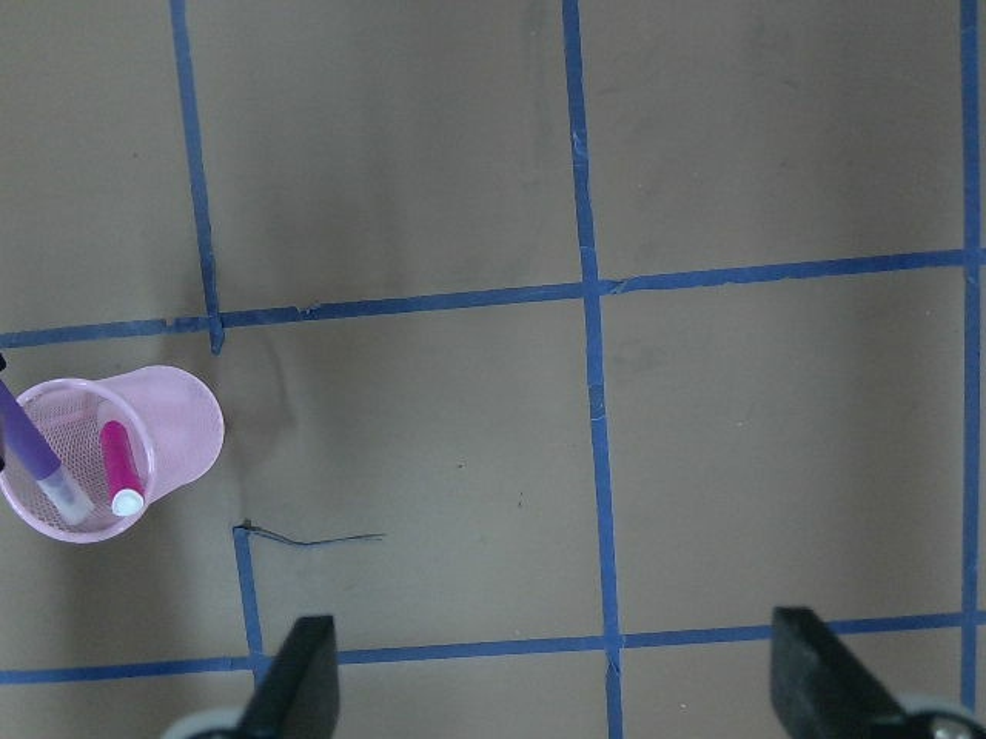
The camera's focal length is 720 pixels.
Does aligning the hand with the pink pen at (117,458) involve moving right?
no
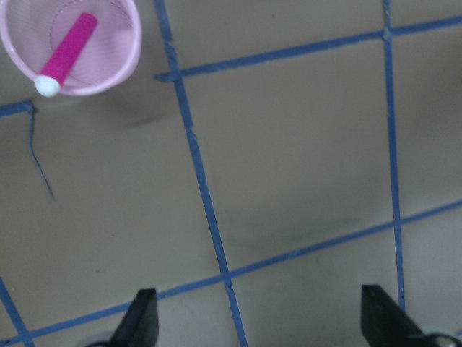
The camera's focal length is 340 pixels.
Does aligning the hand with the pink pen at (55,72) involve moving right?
no
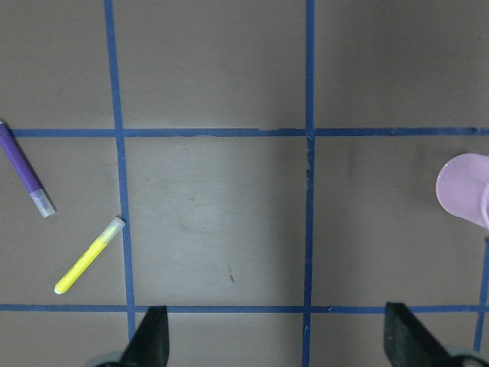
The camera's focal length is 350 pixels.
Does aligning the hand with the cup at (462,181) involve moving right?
yes
